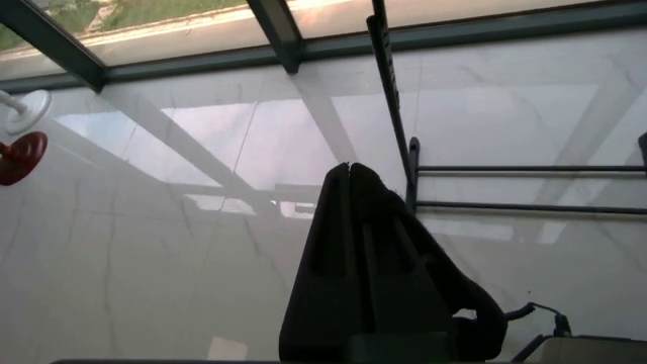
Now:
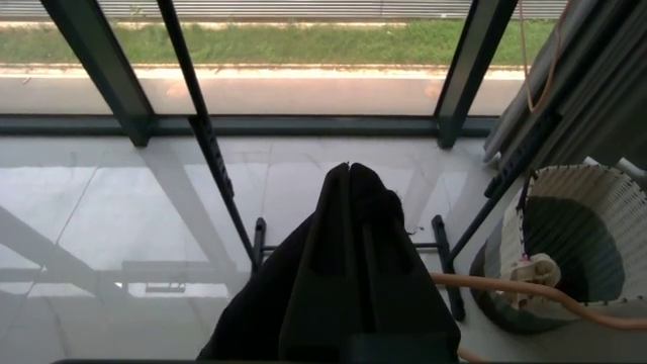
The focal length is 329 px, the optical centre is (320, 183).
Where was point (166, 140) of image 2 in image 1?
[313, 64]
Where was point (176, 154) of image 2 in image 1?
[322, 77]
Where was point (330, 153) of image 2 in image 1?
[493, 62]
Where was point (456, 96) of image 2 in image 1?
out of view
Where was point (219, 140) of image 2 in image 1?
[365, 59]
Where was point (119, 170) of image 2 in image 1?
[276, 98]
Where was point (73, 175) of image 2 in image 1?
[239, 105]
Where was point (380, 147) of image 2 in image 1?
[564, 49]
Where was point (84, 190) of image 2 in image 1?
[249, 118]
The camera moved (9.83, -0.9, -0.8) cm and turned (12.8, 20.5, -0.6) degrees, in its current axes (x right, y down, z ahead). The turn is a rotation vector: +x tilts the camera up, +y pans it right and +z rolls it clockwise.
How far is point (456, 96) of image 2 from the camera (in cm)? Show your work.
In image 1: out of view, so can't triangulate
Depth by eye ≈ 102.2 cm
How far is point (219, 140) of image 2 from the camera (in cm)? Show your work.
In image 1: (365, 59)
Lens distortion: small
With the camera's turn undone = (365, 59) rotated by (-12.8, -20.5, 0.6) degrees = (247, 137)
Disparity in x = 247 - 219 = 28 px
Pixels from centre = 247 - 320 = -73 px
Depth = (focal length * move right - pixels from centre * move ahead) / disparity = (329 * 9.83 - (-73) * (-0.8)) / 28 = (3234.07 - 58.4) / 28 = 3175.67 / 28 = 113.4 cm
